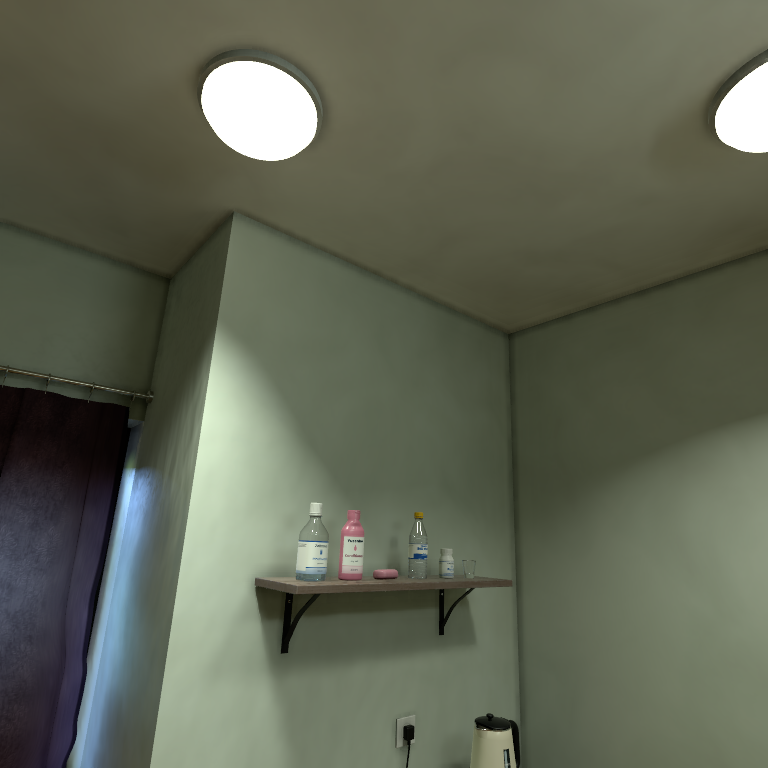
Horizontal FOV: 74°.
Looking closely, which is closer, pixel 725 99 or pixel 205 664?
pixel 725 99

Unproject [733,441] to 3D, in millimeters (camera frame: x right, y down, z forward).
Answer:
(1178, 194, 1705)

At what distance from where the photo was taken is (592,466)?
206.7 cm

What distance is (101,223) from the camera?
5.834ft

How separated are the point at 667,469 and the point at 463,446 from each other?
2.520 ft

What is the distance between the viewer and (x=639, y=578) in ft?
6.027

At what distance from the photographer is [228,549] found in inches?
56.83

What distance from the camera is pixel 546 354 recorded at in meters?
2.359

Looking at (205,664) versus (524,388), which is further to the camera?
(524,388)

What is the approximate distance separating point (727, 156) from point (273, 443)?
4.980 feet

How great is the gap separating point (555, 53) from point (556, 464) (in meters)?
1.577

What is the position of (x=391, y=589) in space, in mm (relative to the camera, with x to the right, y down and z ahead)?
(22, 603, 1484)

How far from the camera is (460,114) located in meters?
1.258

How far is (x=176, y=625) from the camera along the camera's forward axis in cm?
131.8

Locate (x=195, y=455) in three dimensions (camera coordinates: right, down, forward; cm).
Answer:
(-54.0, 20.5, 144.9)

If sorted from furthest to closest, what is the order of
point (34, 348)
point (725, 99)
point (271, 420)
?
point (34, 348) → point (271, 420) → point (725, 99)

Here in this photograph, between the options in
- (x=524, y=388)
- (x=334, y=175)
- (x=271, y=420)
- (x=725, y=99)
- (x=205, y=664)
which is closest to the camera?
(x=725, y=99)

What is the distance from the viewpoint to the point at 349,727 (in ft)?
5.166

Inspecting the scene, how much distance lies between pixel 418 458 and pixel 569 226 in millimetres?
997

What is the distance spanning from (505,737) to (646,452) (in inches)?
43.39

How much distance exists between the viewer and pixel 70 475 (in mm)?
1760

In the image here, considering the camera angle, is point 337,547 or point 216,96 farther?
point 337,547

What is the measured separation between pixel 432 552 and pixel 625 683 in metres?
0.804
